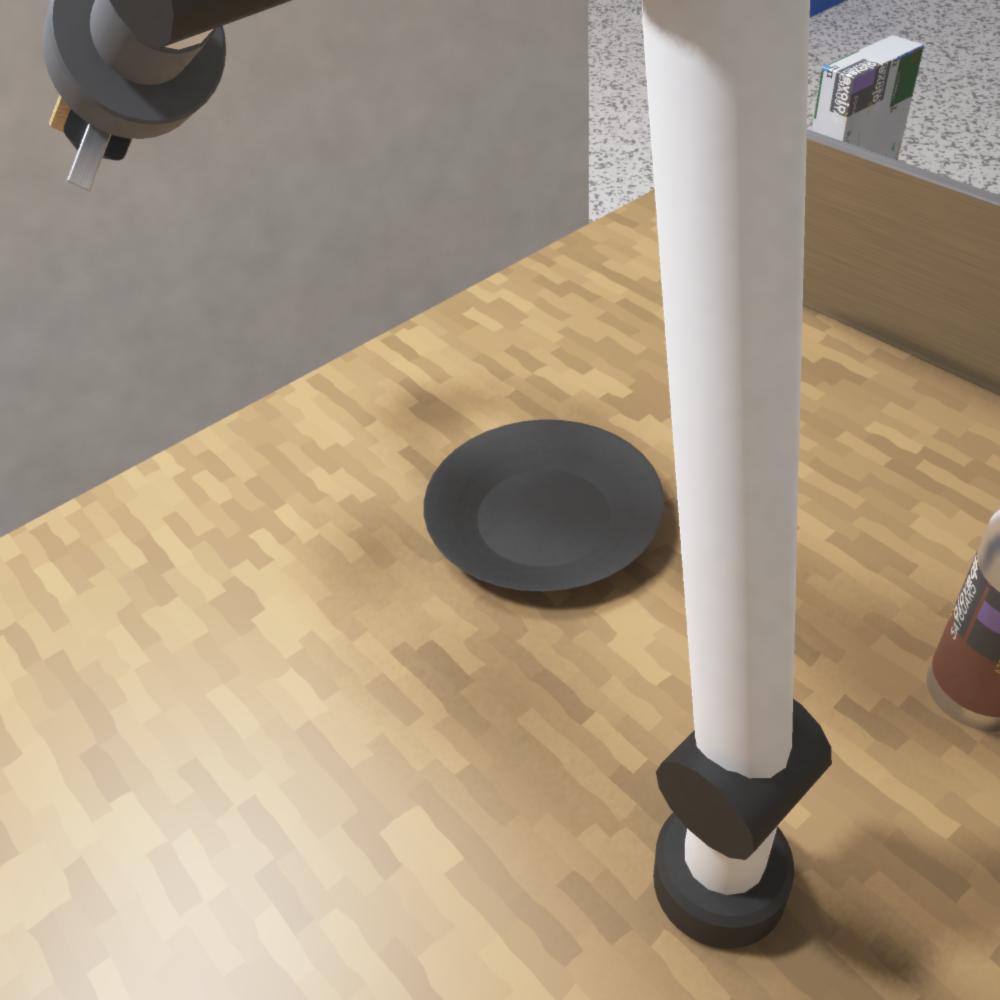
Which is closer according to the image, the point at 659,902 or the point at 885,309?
the point at 659,902

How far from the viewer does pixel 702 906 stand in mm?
489

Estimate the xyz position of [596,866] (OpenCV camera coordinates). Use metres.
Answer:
(0.053, 0.201, 0.542)

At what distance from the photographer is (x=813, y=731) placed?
0.431m

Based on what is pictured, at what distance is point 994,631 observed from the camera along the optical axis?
0.531 meters

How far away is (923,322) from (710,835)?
20.31 inches

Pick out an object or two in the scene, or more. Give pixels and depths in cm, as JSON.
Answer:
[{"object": "plate", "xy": [543, 505], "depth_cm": 73.4}]

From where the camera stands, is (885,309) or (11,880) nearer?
(11,880)

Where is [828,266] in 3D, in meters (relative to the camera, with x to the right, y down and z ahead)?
(0.273, -0.194, 0.822)

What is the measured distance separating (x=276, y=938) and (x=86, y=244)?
0.723 m

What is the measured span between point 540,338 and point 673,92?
641 millimetres

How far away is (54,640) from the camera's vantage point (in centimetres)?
67.9

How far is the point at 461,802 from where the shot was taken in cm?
57.4

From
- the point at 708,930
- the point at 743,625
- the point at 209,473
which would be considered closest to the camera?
the point at 743,625

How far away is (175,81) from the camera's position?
1.480ft

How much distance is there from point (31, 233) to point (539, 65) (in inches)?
25.66

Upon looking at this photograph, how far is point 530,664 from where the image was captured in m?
0.639

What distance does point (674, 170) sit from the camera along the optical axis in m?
0.261
